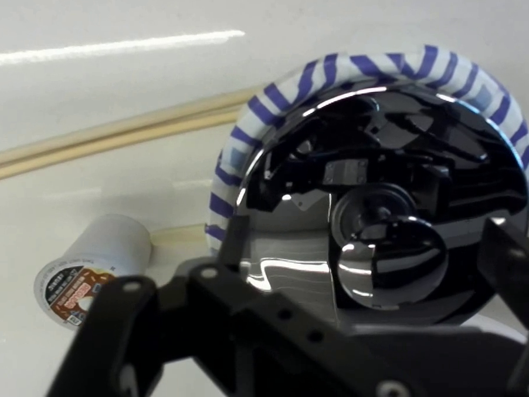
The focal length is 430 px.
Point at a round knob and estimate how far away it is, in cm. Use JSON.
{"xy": [393, 262], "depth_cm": 16.9}
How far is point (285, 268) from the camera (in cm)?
19.0
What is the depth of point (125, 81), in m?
0.20
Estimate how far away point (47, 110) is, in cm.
20.7
